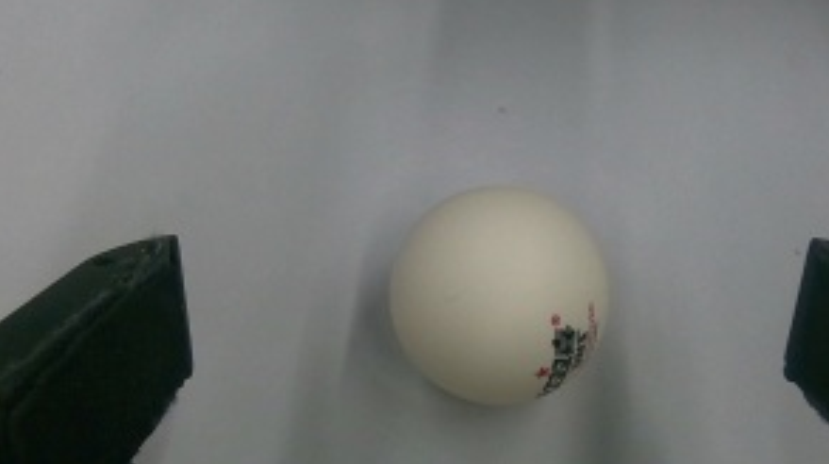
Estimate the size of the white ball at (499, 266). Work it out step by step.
Actual span ≈ 3.7 cm
Edges: (499, 188), (499, 403)
Span in pixels = 403 - 188 = 215 px
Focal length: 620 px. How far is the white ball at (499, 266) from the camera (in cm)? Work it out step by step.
Depth = focal length × actual span / span in pixels = 620 × 3.7 / 215 = 10.7 cm
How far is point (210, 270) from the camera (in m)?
0.14
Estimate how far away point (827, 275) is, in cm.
8.1
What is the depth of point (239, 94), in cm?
16.5
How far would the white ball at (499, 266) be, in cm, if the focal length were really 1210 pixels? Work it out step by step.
Depth = focal length × actual span / span in pixels = 1210 × 3.7 / 215 = 20.8 cm
